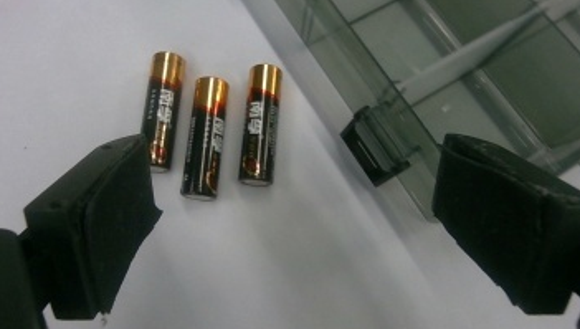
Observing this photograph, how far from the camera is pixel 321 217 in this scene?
5.81 inches

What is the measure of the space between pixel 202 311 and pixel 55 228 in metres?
0.087

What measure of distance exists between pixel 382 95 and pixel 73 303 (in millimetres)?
105

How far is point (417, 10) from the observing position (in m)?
0.175

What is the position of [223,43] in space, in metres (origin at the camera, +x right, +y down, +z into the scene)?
(-0.030, -0.056, 0.163)

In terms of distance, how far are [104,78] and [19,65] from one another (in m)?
0.040

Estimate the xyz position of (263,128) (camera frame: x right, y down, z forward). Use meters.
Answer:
(-0.011, -0.015, 0.143)

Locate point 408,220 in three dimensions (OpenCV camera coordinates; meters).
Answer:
(0.048, 0.023, 0.150)

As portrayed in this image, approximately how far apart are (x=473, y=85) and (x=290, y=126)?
3.36 inches

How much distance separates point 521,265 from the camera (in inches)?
2.94

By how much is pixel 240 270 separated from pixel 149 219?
0.184ft

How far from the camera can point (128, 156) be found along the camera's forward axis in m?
0.080

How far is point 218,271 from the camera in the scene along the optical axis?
0.139 m

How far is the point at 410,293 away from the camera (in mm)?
143

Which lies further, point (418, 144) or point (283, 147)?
point (283, 147)

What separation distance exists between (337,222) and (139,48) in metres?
0.117

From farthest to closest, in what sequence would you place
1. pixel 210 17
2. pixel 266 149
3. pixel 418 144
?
pixel 210 17 > pixel 266 149 > pixel 418 144

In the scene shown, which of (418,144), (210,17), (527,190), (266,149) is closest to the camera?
(527,190)

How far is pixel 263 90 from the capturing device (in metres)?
0.146

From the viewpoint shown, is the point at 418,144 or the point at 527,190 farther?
the point at 418,144

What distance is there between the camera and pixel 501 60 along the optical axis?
154 mm

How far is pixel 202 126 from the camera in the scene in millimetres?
140

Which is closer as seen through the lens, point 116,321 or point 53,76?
point 116,321
